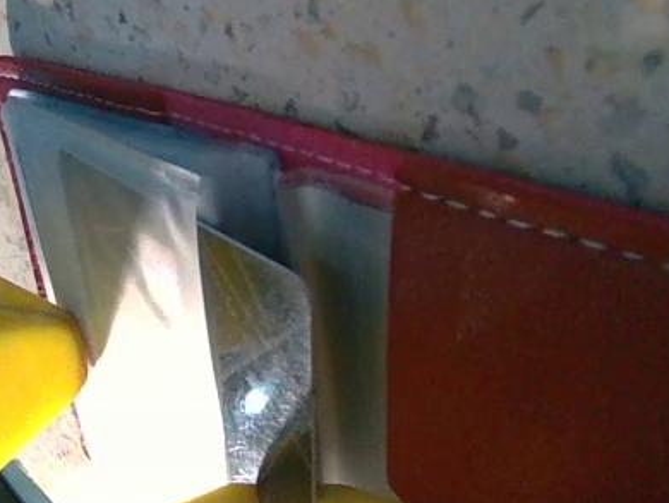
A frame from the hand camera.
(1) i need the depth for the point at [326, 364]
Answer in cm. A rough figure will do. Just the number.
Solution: 9
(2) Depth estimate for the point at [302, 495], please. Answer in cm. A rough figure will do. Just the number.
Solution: 10
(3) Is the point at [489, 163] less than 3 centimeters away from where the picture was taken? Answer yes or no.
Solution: No
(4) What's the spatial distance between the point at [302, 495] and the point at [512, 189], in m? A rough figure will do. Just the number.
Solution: 0.06
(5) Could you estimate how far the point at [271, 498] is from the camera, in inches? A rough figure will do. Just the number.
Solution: 4
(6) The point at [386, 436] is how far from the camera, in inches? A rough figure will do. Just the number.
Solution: 3
